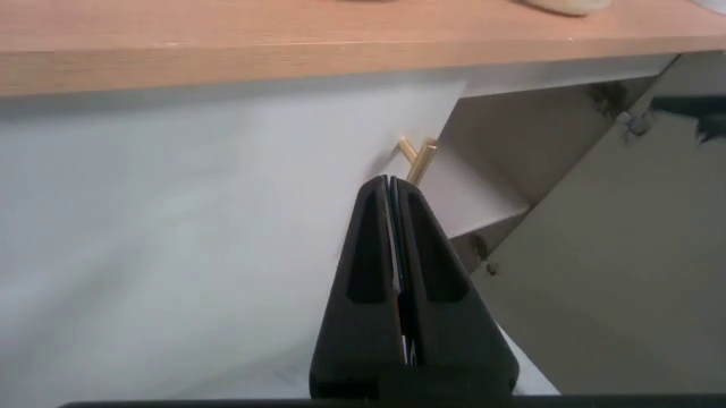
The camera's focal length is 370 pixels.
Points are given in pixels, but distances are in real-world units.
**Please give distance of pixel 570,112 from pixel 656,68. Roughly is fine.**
Around 0.14 meters

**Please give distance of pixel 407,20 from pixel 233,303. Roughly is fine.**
Around 0.30 meters

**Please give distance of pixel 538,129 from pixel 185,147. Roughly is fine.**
Around 0.61 meters

